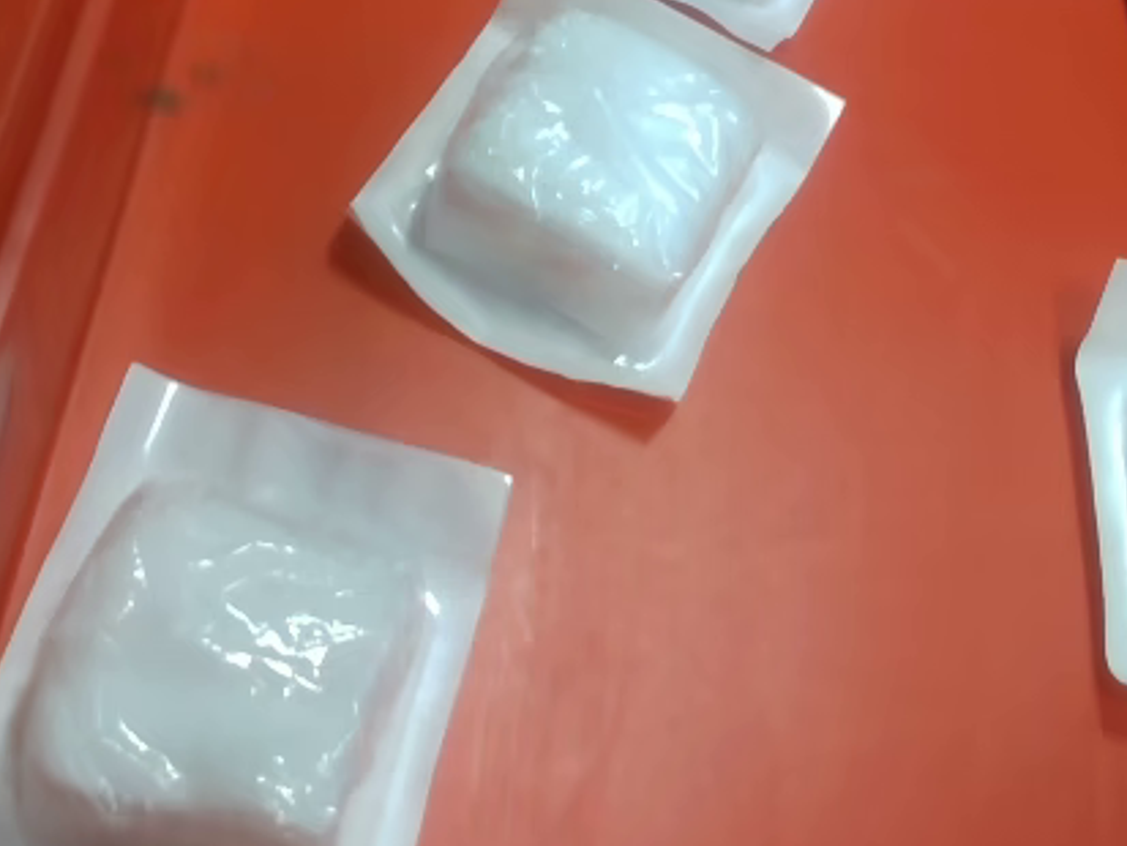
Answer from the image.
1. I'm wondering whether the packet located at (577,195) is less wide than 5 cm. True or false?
False
